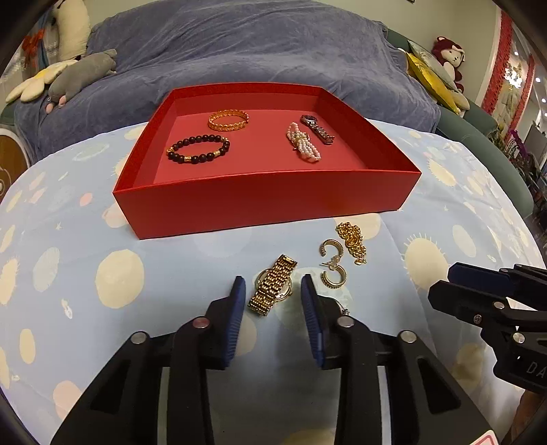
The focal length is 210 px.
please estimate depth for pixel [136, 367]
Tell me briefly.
Pixel [136, 367] lies at roughly 1.9 in from the camera.
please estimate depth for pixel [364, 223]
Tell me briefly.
Pixel [364, 223] lies at roughly 6.8 in from the camera.
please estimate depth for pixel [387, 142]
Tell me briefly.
Pixel [387, 142] lies at roughly 7.3 in from the camera.
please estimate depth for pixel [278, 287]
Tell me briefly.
Pixel [278, 287] lies at roughly 4.8 in from the camera.
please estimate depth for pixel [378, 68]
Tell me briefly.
Pixel [378, 68] lies at roughly 33.6 in from the camera.
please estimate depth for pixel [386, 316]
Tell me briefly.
Pixel [386, 316] lies at roughly 4.8 in from the camera.
